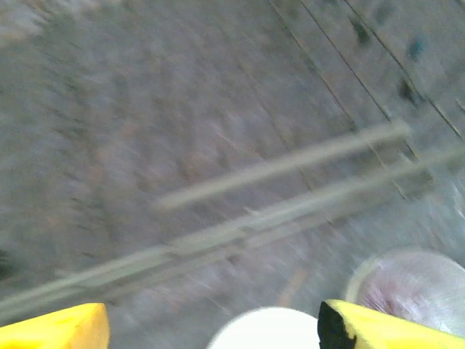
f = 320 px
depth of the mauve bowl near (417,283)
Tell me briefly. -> Approximately 315 mm.
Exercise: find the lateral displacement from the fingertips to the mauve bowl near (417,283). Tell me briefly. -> Maybe 202 mm to the right.
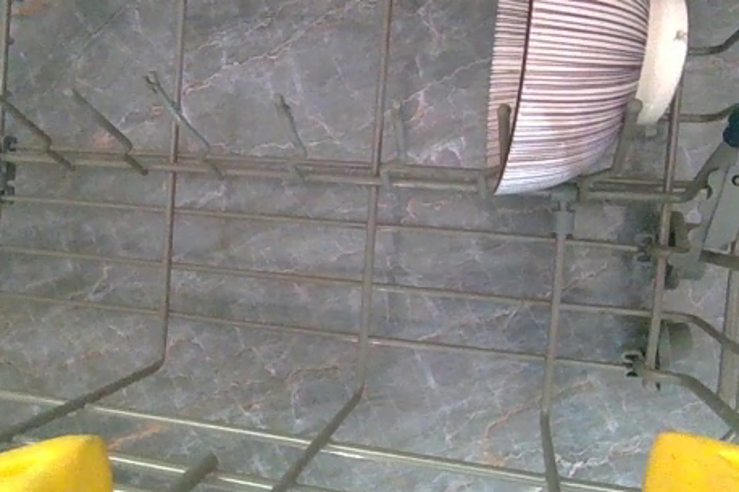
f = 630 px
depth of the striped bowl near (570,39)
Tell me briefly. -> Approximately 185 mm.
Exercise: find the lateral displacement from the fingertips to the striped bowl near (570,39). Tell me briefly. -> Maybe 57 mm to the right.
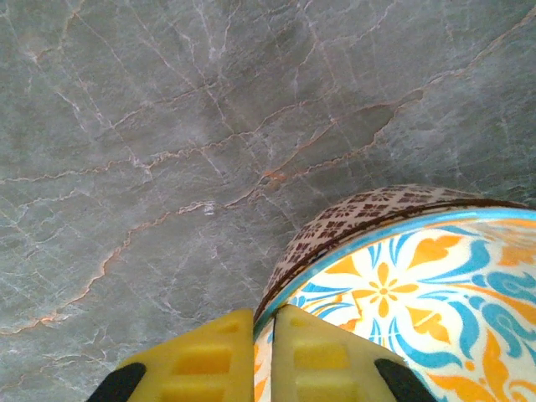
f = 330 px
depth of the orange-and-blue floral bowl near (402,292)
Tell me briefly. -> Approximately 144 mm.
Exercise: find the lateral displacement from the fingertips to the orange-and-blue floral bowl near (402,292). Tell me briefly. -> Maybe 59 mm to the right.
